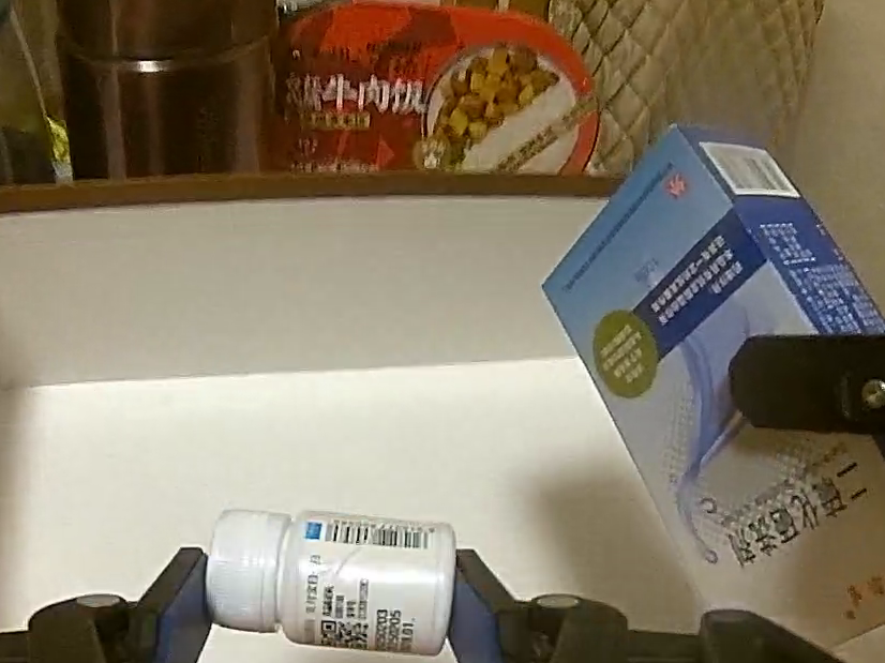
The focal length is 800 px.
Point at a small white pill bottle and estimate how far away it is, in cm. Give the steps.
Location: (318, 578)
Edge pixels: (324, 646), (336, 513)
Size in pixels = sqrt((336 - 324)^2 + (646 - 513)^2) = 134 px
Physical size: about 2.5 cm
Distance from the camera = focal length * physical size / size in pixels = 800 * 2.5 / 134 = 14.9 cm
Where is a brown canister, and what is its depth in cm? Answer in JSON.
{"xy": [169, 17], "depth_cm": 32.5}
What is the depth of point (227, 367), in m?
0.38
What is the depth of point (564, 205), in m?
0.33
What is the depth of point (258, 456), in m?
0.36
